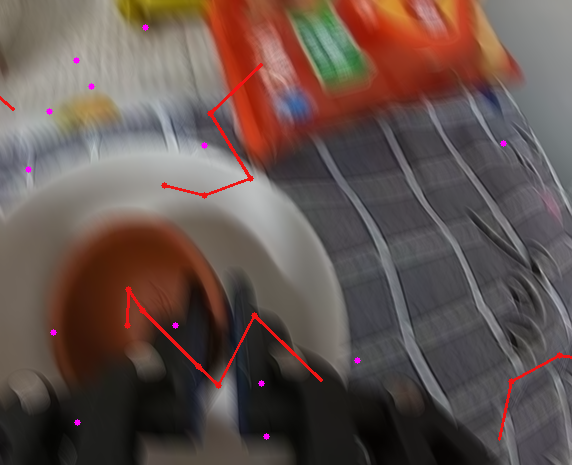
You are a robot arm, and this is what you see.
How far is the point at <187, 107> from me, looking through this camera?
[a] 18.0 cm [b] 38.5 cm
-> [a] 18.0 cm
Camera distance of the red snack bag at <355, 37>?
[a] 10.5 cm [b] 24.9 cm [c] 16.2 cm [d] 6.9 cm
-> [c] 16.2 cm
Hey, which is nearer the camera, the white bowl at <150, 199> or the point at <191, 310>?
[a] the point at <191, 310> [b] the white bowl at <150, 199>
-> [a] the point at <191, 310>
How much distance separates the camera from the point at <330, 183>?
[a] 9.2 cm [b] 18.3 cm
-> [b] 18.3 cm
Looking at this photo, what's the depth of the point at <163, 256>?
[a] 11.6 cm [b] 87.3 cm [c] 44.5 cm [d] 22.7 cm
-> [a] 11.6 cm
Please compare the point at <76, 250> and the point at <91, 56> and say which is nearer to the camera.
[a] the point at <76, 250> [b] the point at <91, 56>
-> [a] the point at <76, 250>
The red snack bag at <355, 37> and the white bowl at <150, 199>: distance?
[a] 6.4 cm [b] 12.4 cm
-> [b] 12.4 cm
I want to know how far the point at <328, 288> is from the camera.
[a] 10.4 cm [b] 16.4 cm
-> [a] 10.4 cm
